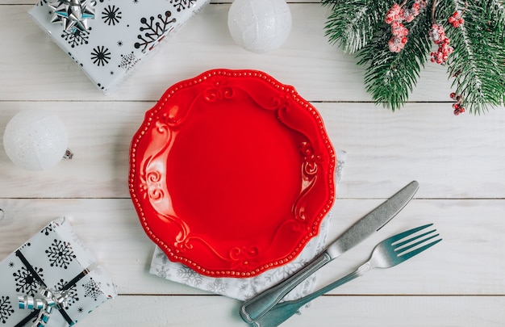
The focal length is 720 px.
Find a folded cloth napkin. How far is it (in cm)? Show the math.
Location: (252, 282)
Opposite edges: (149, 272), (325, 240)
Span in the image = √((325 − 149)² + (272 − 240)²) = 179 px
Physical span ≈ 19.1 cm
Depth = focal length × physical span / span in the image = 720 × 19.1 / 179 = 76.8 cm
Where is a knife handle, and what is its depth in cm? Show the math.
Location: (279, 291)
Opposite edges: (242, 317), (329, 255)
Span in the image = √((329 − 242)² + (317 − 255)²) = 107 px
Physical span ≈ 11.3 cm
Depth = focal length × physical span / span in the image = 720 × 11.3 / 107 = 76.0 cm
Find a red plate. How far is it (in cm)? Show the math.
Location: (232, 173)
Opposite edges: (216, 276), (245, 71)
Span in the image = √((245 − 216)² + (276 − 71)²) = 207 px
Physical span ≈ 21.6 cm
Depth = focal length × physical span / span in the image = 720 × 21.6 / 207 = 75.1 cm
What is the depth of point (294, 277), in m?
0.759
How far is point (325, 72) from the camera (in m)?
0.765
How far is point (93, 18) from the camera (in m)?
0.717
